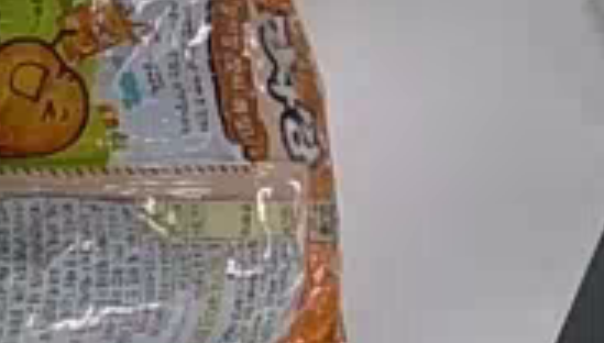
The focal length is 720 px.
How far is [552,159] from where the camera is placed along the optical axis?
1.679ft

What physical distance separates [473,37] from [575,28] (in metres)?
0.119

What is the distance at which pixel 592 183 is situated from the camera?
21.74 inches

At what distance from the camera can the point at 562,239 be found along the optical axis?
527 millimetres

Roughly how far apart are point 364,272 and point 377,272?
10mm

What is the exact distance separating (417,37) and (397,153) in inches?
2.53

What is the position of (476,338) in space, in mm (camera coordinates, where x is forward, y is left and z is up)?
(462, -104, -102)

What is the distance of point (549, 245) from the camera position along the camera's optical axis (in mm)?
516

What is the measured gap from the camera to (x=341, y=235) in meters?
0.373

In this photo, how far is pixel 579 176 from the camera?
21.22 inches

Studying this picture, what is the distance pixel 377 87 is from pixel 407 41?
0.035 meters

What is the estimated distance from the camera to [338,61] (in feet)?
1.188

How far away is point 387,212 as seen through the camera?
0.396 m

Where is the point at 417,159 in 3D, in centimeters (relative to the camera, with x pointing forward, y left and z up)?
(41.2, -6.1, 0.6)

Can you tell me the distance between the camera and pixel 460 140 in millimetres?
439

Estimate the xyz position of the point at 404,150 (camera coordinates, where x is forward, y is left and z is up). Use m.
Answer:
(0.402, -0.053, 0.012)
